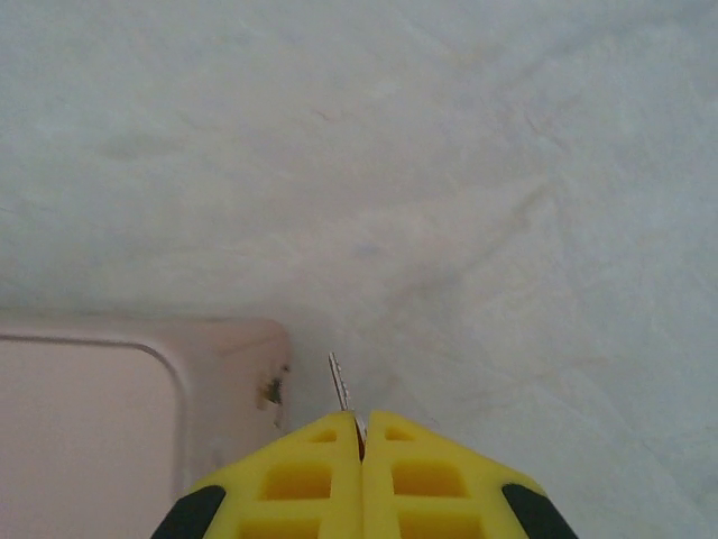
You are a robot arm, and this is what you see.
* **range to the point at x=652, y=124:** 169 millimeters
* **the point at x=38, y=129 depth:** 210 millimeters
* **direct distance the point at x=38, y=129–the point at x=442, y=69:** 191 millimeters
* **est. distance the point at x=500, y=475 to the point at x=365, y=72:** 168 millimeters
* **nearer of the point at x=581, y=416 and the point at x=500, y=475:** the point at x=500, y=475
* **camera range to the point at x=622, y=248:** 169 millimeters
